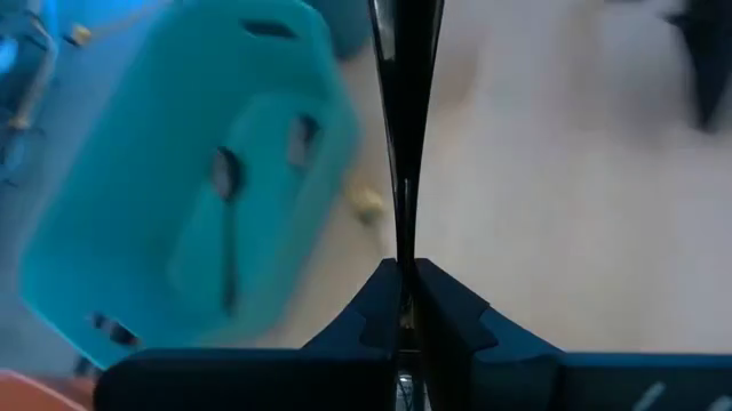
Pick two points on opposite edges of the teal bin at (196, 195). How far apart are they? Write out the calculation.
Actual size ≈ 19.6 cm
Opposite edges: (93, 127), (313, 243)
Size in pixels = √((313 − 93)² + (243 − 127)²) = 249 px
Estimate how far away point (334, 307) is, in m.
0.294
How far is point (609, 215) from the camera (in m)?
0.249
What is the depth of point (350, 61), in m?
0.374
